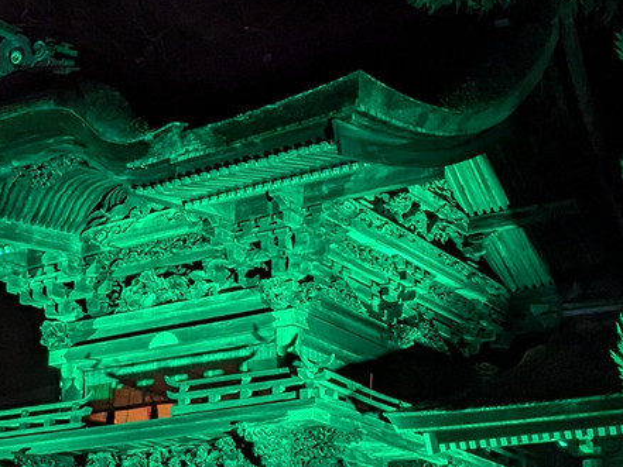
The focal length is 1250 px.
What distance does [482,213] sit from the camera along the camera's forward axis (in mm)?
15490

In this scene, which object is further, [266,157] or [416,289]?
[416,289]

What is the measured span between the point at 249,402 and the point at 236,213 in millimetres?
2140

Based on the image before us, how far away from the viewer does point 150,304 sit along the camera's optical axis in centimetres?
1534

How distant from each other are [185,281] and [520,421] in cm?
436

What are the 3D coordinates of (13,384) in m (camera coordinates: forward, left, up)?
(24.33, 5.93, -3.01)

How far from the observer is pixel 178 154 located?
13009mm

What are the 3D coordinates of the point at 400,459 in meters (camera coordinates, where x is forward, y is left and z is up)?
(14.95, -1.05, -2.70)

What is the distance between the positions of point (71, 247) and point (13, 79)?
2411mm

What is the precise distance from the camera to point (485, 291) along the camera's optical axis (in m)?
16.7

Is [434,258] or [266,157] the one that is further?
[434,258]

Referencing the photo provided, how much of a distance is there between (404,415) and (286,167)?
3124 millimetres

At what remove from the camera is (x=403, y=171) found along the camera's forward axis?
13.0 m

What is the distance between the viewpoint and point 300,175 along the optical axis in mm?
13035

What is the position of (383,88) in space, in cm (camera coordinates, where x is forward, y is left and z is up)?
(1189, -67, 137)

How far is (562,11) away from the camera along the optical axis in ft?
45.6

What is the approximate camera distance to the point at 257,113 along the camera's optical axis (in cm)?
1247

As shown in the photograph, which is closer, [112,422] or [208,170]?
[208,170]

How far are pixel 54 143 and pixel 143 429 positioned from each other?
3487 millimetres

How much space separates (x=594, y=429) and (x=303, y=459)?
10.0ft

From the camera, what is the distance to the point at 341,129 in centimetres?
1204
